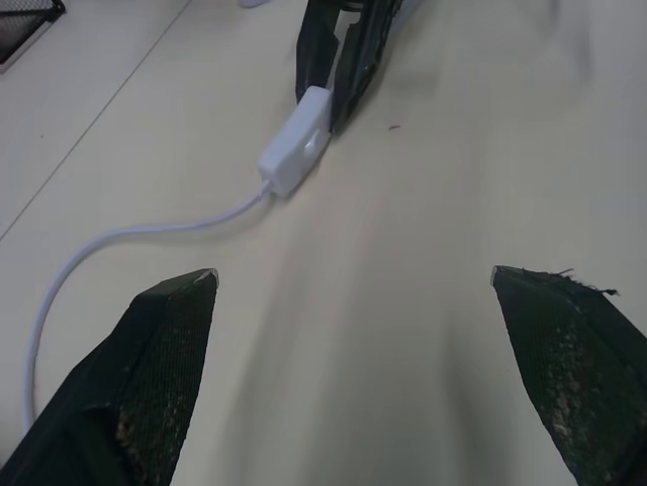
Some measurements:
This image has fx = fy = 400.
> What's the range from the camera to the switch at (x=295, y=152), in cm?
20.6 cm.
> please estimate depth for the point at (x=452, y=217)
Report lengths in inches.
7.4 in.
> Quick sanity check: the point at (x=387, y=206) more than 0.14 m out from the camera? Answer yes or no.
Yes.
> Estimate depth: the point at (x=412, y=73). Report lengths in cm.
24.2 cm.
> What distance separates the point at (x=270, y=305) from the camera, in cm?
19.1 cm.
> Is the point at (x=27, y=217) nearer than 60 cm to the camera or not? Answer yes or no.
Yes.
